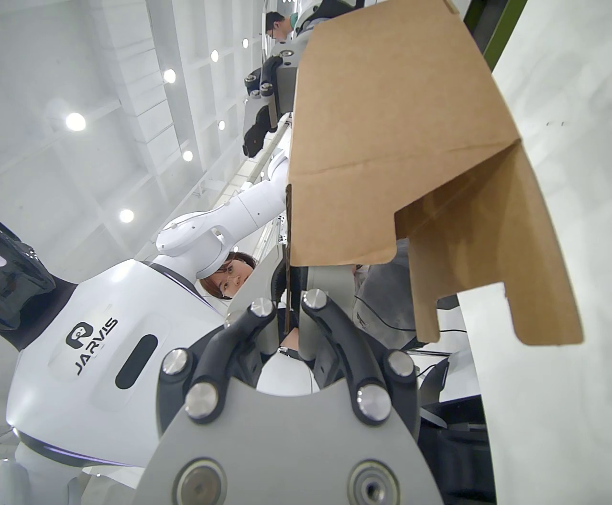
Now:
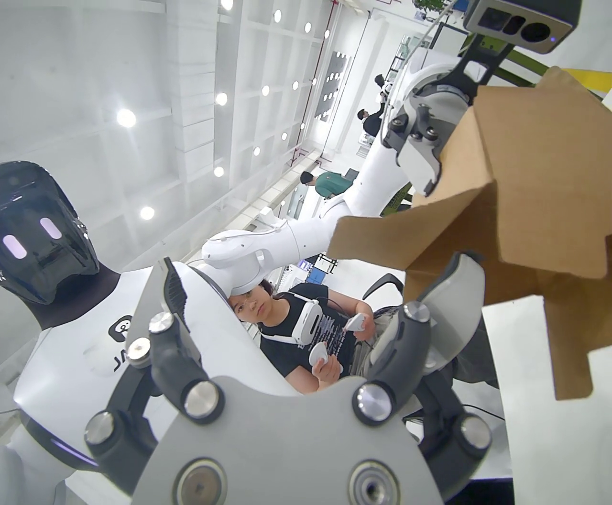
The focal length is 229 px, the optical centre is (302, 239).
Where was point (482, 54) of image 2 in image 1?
out of view
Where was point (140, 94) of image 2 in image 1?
[82, 92]
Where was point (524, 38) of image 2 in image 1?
out of view
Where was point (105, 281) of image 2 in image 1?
[64, 295]
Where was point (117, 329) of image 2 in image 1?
[73, 336]
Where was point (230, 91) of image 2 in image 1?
[176, 65]
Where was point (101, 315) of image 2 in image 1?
[58, 327]
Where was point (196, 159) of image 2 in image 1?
[160, 147]
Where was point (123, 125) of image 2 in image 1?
[74, 130]
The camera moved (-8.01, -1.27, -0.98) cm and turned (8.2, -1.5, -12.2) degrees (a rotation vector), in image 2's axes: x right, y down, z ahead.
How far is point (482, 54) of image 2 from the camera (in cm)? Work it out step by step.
In image 1: out of view, so can't triangulate
Depth by eye ≈ 18.3 cm
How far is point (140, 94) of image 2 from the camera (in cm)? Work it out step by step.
In image 1: (82, 92)
Lens distortion: too large to triangulate
Depth by eye ≈ 313.1 cm
